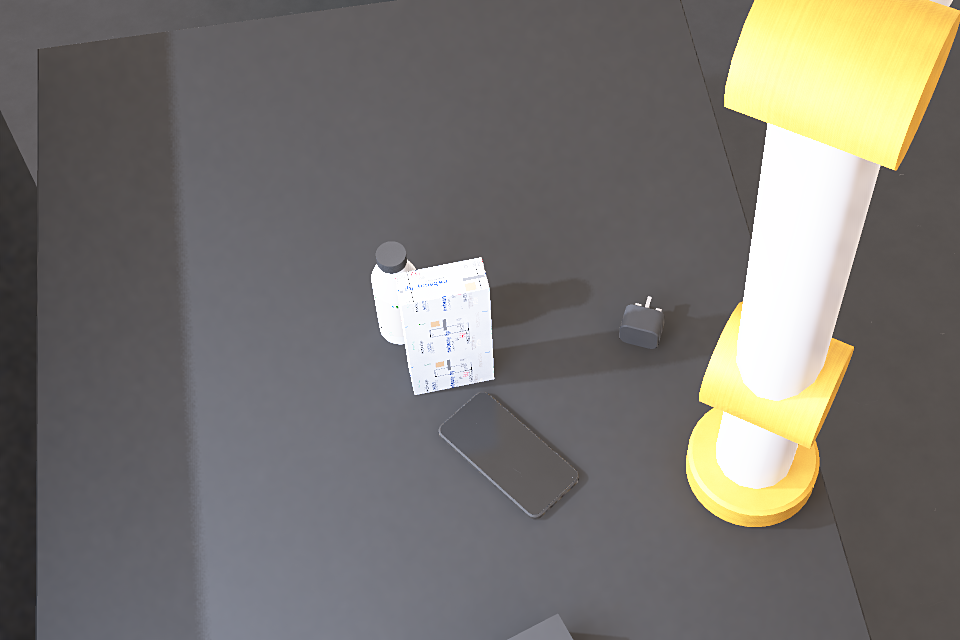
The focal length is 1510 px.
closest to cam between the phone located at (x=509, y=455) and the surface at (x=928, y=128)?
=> The closer one is the phone located at (x=509, y=455).
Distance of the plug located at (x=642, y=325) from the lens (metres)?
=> Estimated at 1.55m.
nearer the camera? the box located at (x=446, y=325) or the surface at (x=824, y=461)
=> The box located at (x=446, y=325) is nearer.
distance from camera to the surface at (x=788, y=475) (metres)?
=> The surface at (x=788, y=475) sits about 1.46m away.
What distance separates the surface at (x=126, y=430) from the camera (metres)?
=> It's about 1.55m away.
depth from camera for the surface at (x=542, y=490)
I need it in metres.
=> Looks like 1.49m.
